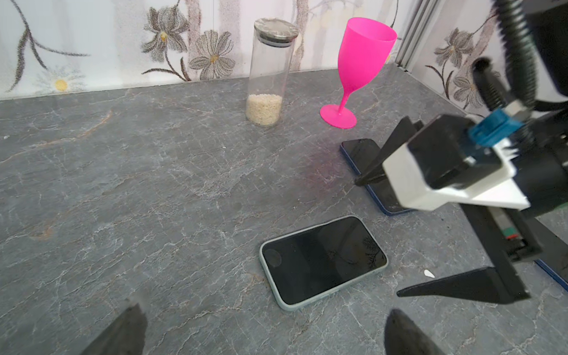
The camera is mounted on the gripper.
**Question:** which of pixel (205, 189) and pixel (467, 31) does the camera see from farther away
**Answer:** pixel (467, 31)

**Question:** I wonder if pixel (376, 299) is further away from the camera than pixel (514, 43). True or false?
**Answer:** true

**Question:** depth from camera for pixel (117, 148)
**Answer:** 39.6 centimeters

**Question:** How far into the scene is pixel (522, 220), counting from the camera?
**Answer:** 19.3 centimeters

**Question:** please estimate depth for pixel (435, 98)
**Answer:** 71.4 centimeters

